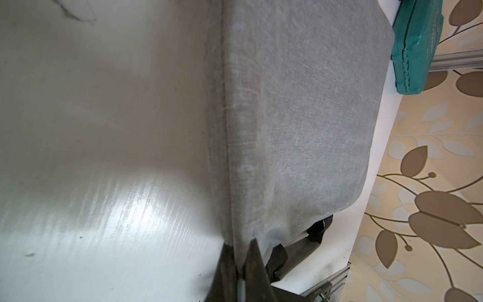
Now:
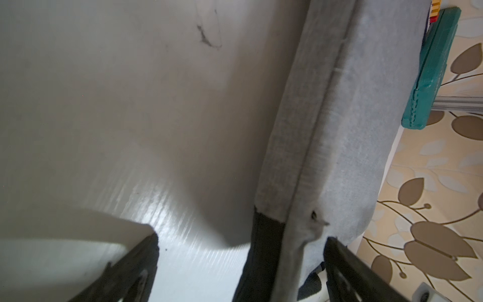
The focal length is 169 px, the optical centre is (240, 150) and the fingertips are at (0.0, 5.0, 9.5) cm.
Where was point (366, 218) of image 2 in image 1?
[349, 193]
